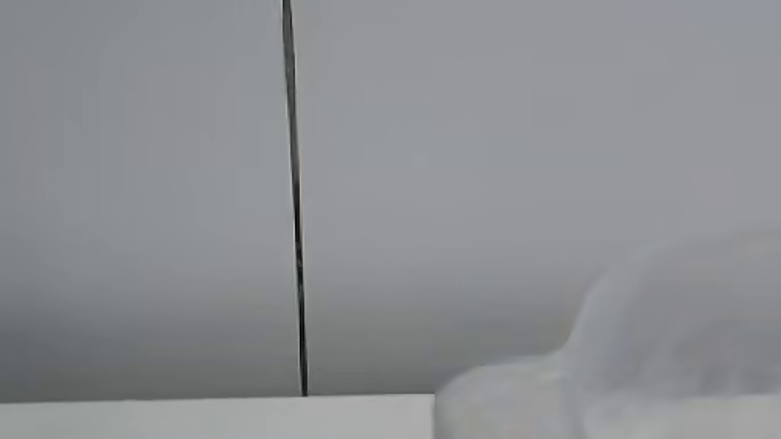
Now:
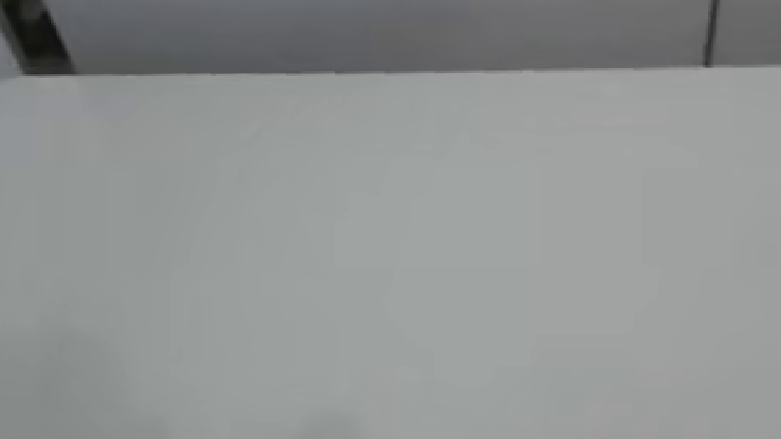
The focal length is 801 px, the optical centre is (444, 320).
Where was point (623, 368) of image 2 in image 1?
out of view
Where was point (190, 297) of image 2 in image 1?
out of view
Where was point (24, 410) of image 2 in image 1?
out of view
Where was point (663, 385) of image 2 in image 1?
out of view
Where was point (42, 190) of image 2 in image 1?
out of view
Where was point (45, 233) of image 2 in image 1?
out of view
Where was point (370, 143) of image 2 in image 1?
out of view
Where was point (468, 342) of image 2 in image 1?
out of view
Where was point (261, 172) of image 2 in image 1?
out of view
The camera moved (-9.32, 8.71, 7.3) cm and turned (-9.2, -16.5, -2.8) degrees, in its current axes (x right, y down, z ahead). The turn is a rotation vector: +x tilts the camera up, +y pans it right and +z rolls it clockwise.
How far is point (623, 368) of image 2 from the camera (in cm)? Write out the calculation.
In image 1: out of view, so can't triangulate
Depth ≈ 27.2 cm
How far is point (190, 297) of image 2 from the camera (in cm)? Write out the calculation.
In image 1: out of view, so can't triangulate
Depth ≈ 31.9 cm
